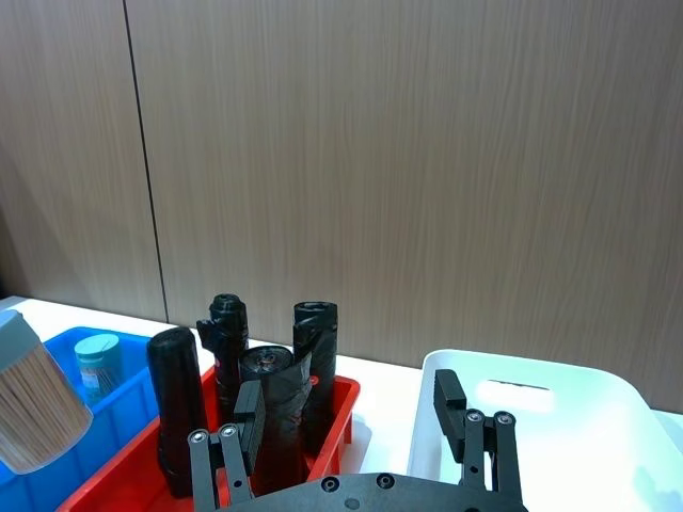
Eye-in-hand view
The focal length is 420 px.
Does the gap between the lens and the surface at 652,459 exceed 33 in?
No
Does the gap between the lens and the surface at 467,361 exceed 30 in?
No
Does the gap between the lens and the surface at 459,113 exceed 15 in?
Yes
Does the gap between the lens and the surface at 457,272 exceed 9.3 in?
Yes
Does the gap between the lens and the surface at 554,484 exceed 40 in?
No
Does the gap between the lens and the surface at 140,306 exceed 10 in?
Yes
